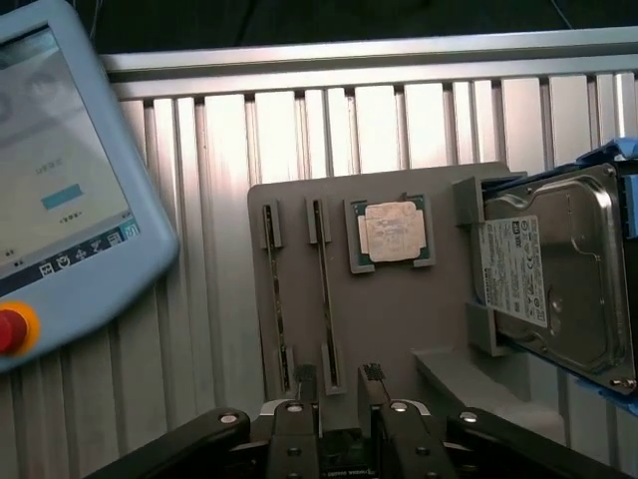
How far away from the viewer does the surface at column 184, row 292 sit, in inches? Format: JSON
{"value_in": 12.0}
I'm trying to tell which is farther from the camera, the CPU at pixel column 391, row 233 or the silver hard drive at pixel column 553, row 270. Format: JSON
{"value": "CPU"}
What's the z-distance of the surface at column 275, row 398 from the camera, in inches? Format: JSON
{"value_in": 12.0}
So how far away from us is the teach pendant at pixel column 60, row 200 in this picture, in inches? Format: JSON
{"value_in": 10.7}
